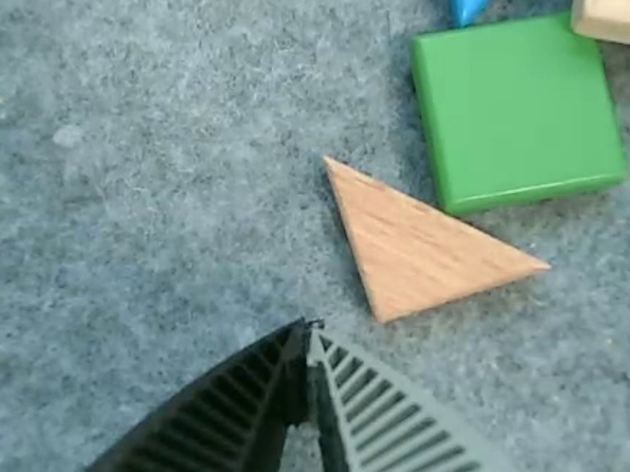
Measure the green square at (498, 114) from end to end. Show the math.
True span ≈ 3.6 cm
Endpoints: (424, 128), (608, 94)
Span in pixels = √((608 − 424)² + (128 − 94)²) = 187 px
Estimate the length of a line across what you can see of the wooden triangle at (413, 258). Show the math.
True span ≈ 2.4 cm
Endpoints: (383, 321), (437, 210)
Span in pixels = √((437 − 383)² + (321 − 210)²) = 123 px
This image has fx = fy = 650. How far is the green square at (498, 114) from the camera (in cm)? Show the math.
Depth = focal length × true span / span in pixels = 650 × 3.6 / 187 = 12.5 cm
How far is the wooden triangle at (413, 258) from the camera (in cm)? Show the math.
Depth = focal length × true span / span in pixels = 650 × 2.4 / 123 = 12.7 cm
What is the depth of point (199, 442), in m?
0.09
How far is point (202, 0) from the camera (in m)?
0.14
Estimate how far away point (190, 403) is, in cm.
10.0
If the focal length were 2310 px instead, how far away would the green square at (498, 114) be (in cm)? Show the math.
Depth = focal length × true span / span in pixels = 2310 × 3.6 / 187 = 44.5 cm
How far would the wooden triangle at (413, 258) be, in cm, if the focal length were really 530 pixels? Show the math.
Depth = focal length × true span / span in pixels = 530 × 2.4 / 123 = 10.3 cm
